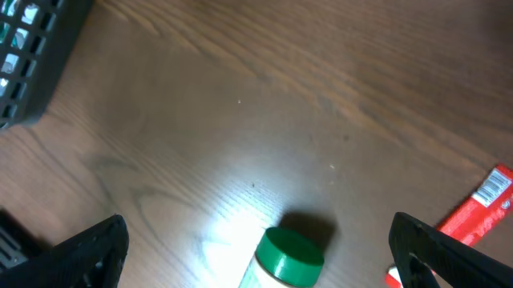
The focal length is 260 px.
If the green-lidded jar started tipping sideways toward the barcode, which side of the green-lidded jar, right or left as the camera sees it, would need a brace?

right

If the camera had to face away from the barcode, which way would it rotate, left or right?

left

